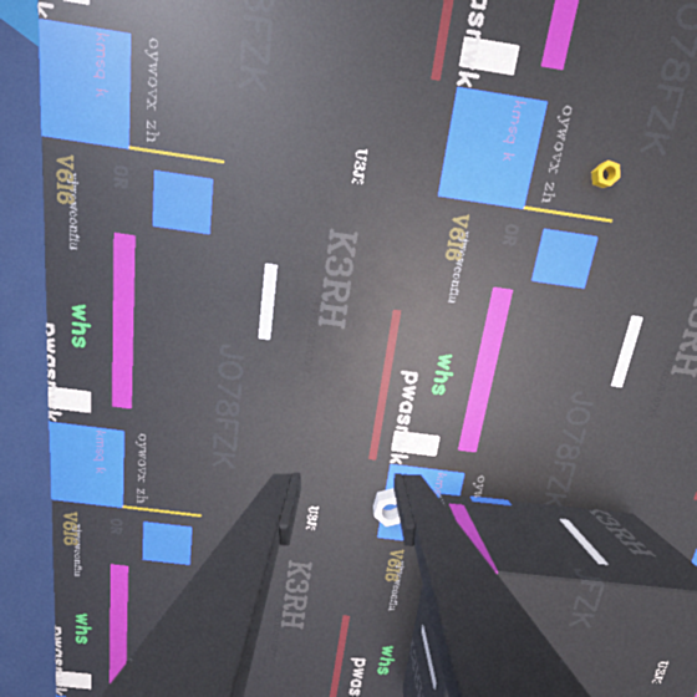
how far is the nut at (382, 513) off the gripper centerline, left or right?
2.0 cm right, more or less.

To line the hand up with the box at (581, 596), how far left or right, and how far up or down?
10.1 cm right and 8.3 cm down in the gripper's own frame.

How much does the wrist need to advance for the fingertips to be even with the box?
About 4.0 cm, forward only.

